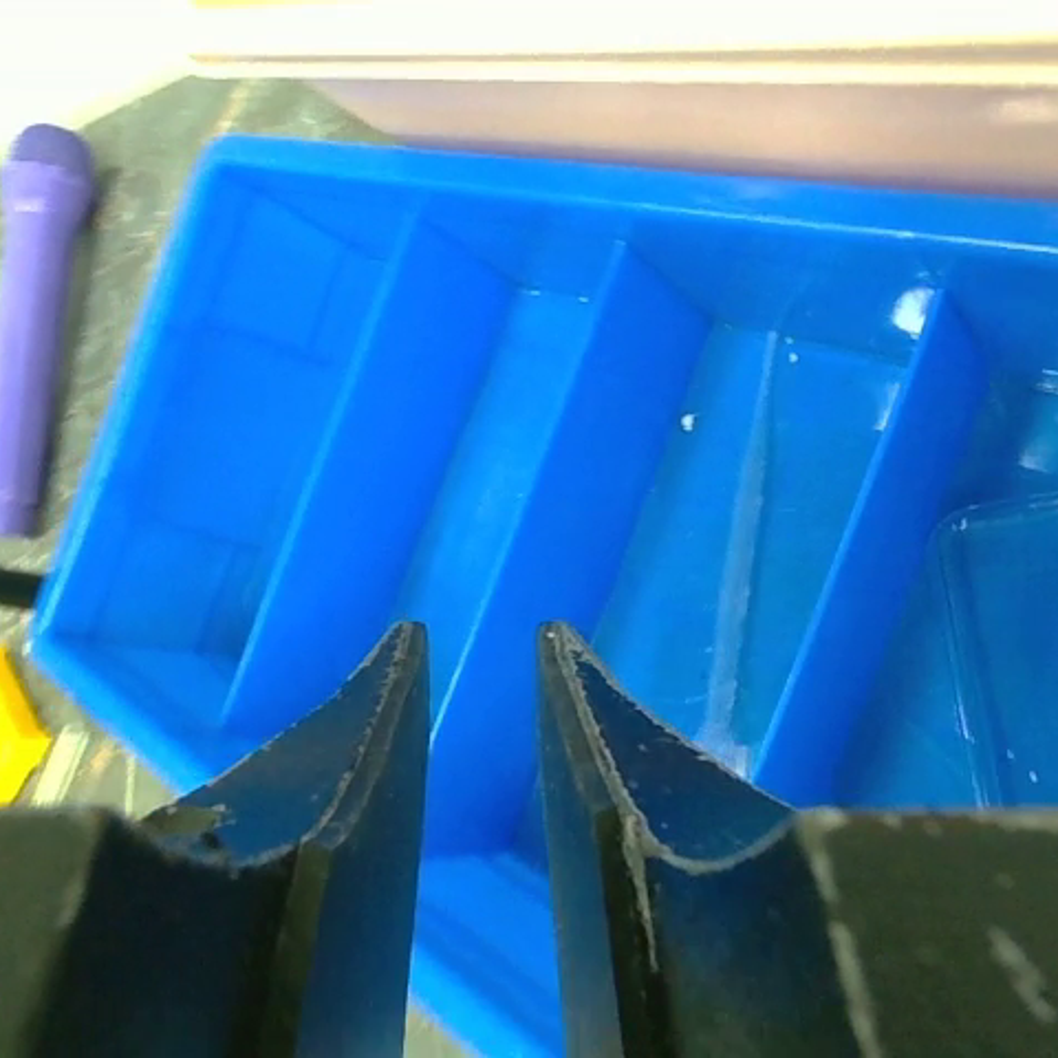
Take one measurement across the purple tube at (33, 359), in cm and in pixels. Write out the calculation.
True size ≈ 22.9 cm
Edge pixels: (21, 534), (50, 126)
Size in the image = √((50 - 21)² + (534 - 126)²) = 409 px
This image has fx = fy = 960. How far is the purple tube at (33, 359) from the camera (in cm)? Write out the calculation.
Distance = focal length · true size / size in the image = 960 · 22.9 / 409 = 53.8 cm
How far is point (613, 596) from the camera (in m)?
0.297
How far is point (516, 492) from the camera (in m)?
0.329
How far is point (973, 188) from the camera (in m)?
0.191
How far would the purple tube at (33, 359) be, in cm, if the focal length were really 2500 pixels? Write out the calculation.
Distance = focal length · true size / size in the image = 2500 · 22.9 / 409 = 140.0 cm
